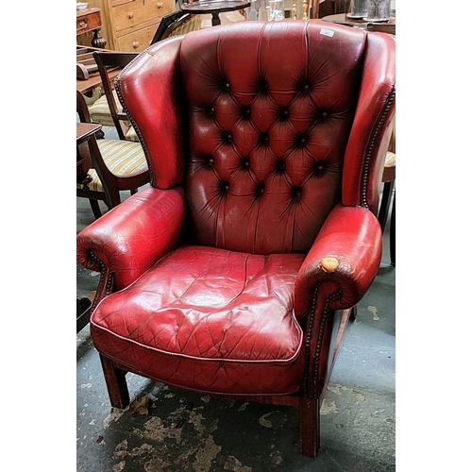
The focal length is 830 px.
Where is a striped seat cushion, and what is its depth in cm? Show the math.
Pixel: (118, 160)
Opposite edges: (77, 184), (142, 147)
Size in the image = sqrt((142 - 77)**2 + (184 - 147)**2) = 75 px
Actual size ~ 29.2 cm
Depth = focal length * actual size / size in the image = 830 * 29.2 / 75 = 323.1 cm
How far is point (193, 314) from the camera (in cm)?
226.3
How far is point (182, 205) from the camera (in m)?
2.674
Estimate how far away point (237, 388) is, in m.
2.187
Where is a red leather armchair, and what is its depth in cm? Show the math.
Pixel: (244, 213)
Opposite edges: (194, 387), (300, 21)
Size in the image = sqrt((300 - 194)**2 + (387 - 21)**2) = 381 px
Actual size ~ 114.6 cm
Depth = focal length * actual size / size in the image = 830 * 114.6 / 381 = 249.7 cm
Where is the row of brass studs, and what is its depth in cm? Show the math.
Pixel: (372, 146)
Opposite edges: (362, 206), (394, 86)
Size in the image = sqrt((394 - 362)**2 + (206 - 86)**2) = 124 px
Actual size ~ 34.1 cm
Depth = focal length * actual size / size in the image = 830 * 34.1 / 124 = 228.2 cm
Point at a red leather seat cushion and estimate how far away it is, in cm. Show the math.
Pixel: (208, 323)
Opposite edges: (91, 321), (298, 325)
Size in the image = sqrt((298 - 91)**2 + (325 - 321)**2) = 207 px
Actual size ~ 56.8 cm
Depth = focal length * actual size / size in the image = 830 * 56.8 / 207 = 227.7 cm
